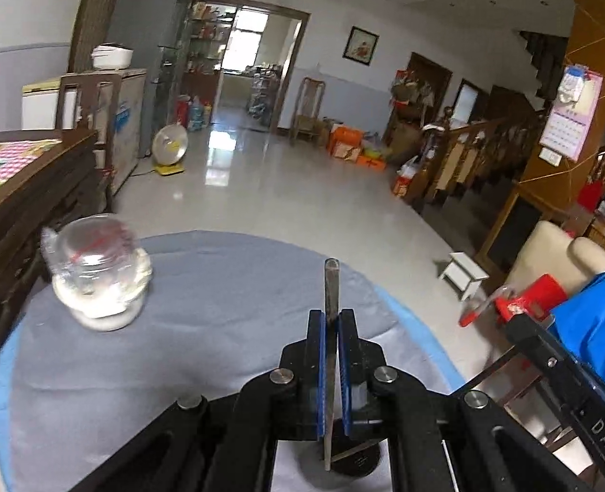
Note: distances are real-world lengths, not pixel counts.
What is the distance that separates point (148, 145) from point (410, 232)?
261.2 cm

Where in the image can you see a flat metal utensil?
(329, 297)

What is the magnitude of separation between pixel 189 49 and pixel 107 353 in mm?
4217

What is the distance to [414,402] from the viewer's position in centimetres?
6.5

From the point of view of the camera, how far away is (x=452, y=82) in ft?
13.912

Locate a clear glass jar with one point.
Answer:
(99, 270)

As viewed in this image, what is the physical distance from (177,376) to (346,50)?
4.720 m

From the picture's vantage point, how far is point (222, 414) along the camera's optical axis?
7.1 cm

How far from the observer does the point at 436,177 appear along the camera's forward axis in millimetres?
2926

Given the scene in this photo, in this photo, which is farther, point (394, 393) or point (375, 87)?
point (375, 87)

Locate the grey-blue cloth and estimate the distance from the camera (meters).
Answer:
(211,297), 0.545 meters

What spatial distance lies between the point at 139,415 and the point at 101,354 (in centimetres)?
12.4

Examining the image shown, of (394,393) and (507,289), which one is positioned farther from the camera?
(507,289)

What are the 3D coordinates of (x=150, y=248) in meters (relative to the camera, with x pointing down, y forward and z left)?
(0.007, 0.607, 0.347)

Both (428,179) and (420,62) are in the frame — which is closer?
(428,179)

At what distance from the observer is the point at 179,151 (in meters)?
2.281

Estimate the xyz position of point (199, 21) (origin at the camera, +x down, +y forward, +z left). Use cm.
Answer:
(-318.4, 311.4, 155.2)

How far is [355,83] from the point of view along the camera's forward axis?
4.096 meters

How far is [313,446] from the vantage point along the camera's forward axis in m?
0.344

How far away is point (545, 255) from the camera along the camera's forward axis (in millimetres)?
1326
